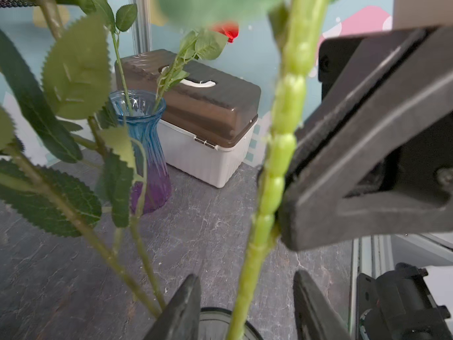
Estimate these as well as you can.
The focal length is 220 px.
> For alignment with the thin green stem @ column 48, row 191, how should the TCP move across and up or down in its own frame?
left: 3.4 inches, up: 1.3 inches
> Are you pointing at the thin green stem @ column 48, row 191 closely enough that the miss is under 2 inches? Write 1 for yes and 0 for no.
0
